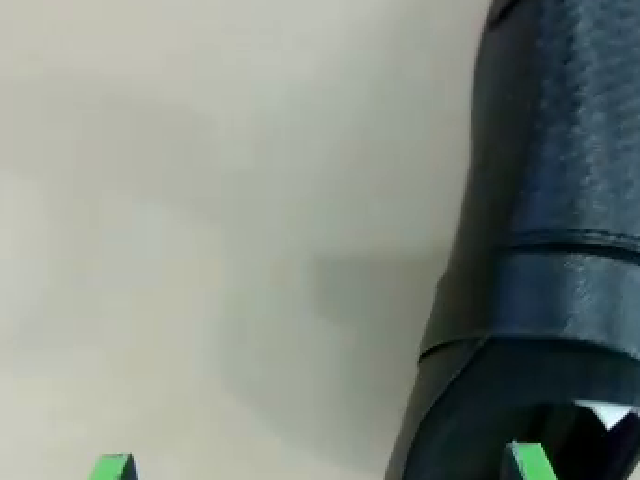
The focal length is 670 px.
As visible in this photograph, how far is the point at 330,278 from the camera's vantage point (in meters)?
0.254

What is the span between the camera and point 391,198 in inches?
9.45

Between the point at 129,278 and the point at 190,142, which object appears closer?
the point at 190,142

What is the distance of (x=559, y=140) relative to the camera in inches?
6.65

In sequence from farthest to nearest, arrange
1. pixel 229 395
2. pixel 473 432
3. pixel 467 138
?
pixel 229 395
pixel 467 138
pixel 473 432

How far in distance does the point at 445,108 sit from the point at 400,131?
1.7cm

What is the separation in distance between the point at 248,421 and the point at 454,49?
0.566ft

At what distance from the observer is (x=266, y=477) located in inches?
11.45

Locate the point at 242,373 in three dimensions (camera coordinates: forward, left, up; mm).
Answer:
(273, 32, -54)

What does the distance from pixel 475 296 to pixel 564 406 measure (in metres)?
0.036

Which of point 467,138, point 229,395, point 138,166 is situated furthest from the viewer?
point 229,395

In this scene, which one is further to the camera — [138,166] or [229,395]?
[229,395]

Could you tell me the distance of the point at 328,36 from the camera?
0.736 feet

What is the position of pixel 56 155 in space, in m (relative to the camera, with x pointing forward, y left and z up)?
(0.253, 0.104, 0.034)

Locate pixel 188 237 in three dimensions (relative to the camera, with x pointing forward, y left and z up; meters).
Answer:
(0.257, 0.050, 0.001)

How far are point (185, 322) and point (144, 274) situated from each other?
0.026 m

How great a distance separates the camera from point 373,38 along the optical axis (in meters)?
0.222

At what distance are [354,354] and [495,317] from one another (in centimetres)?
11.1

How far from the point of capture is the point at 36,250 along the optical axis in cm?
26.9

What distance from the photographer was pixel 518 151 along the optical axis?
178mm

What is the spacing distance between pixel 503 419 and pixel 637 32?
0.361 feet

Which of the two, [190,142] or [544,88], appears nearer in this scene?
[544,88]

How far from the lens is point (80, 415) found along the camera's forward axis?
11.62 inches
